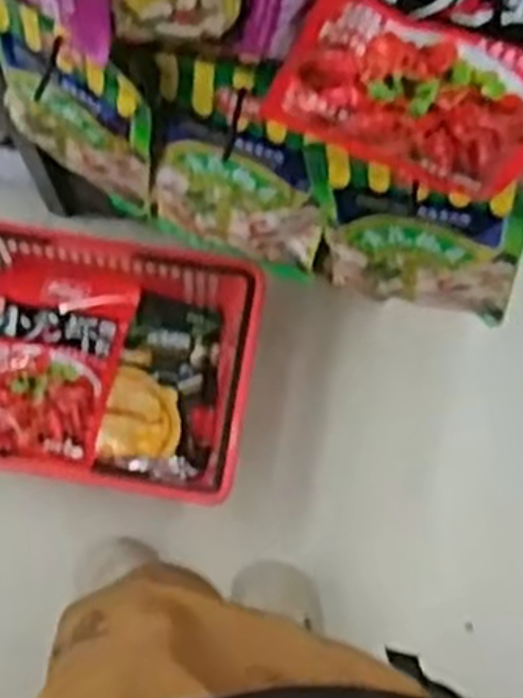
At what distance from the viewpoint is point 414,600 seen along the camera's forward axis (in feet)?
4.55

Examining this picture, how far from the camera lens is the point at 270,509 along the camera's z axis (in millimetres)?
1365

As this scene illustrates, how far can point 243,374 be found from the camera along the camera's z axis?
1229 millimetres

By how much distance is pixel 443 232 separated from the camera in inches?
35.30

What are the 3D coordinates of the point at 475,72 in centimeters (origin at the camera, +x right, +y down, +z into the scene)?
(13.0, -16.9, 66.3)

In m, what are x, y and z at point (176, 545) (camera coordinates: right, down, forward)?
(-0.109, 0.251, 1.349)

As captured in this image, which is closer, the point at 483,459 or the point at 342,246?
the point at 342,246

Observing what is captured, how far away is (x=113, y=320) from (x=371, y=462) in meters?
0.38

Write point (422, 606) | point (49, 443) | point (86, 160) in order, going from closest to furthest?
point (86, 160) → point (49, 443) → point (422, 606)

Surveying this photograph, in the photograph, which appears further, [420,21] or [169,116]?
[169,116]

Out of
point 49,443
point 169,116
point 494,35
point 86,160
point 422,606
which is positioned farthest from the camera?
point 422,606

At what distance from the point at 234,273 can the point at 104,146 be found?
0.33 meters

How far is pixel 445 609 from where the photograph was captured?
4.537 feet

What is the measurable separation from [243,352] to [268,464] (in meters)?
0.20

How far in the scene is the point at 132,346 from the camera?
1343 millimetres

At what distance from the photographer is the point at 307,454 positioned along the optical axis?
1371mm

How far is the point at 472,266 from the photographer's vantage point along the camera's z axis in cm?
93.9

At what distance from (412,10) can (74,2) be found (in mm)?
221

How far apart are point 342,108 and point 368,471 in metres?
0.74

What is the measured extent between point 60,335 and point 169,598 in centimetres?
62.6

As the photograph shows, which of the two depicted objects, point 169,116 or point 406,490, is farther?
point 406,490

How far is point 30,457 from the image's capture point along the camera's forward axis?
1234mm

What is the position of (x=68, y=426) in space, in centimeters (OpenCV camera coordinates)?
(-23.2, 9.3, 126.4)
